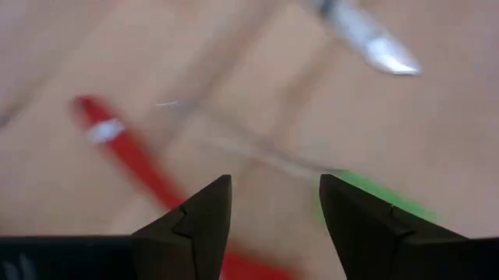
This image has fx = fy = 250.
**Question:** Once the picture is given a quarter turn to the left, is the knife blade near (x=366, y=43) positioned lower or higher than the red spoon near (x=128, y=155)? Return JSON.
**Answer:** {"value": "higher"}

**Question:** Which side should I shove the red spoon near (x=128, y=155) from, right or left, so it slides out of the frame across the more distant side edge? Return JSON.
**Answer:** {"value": "left"}

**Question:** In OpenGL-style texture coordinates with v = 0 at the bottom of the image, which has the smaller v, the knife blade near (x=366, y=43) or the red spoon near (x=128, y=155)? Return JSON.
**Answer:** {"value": "the red spoon"}

